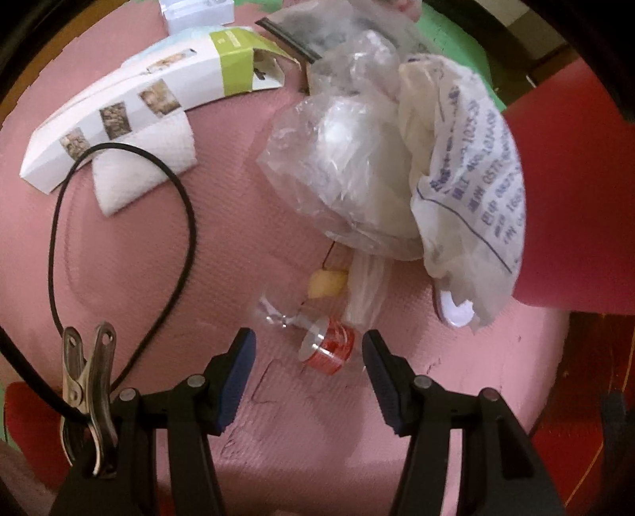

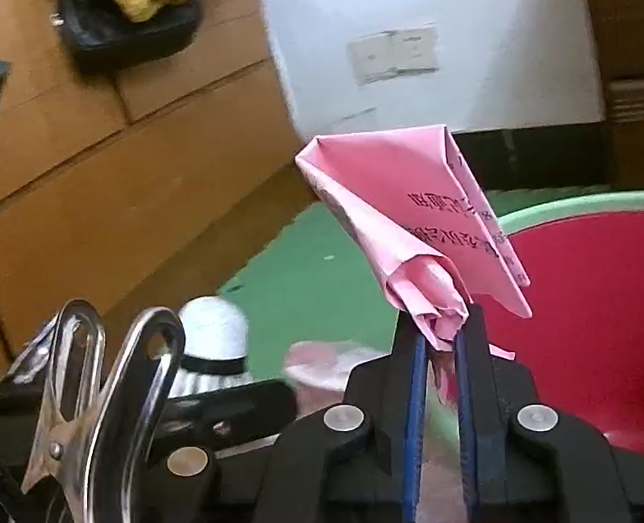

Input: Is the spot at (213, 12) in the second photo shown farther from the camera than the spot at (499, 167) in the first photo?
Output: Yes.
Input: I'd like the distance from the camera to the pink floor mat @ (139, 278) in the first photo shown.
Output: 0.132m.
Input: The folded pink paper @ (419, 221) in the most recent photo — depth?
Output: 0.120m.
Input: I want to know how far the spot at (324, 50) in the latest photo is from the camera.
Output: 0.969m.
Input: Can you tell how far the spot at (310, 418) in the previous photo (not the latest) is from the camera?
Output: 0.151m.
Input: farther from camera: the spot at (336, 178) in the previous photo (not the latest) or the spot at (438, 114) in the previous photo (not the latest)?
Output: The spot at (336, 178) in the previous photo (not the latest).
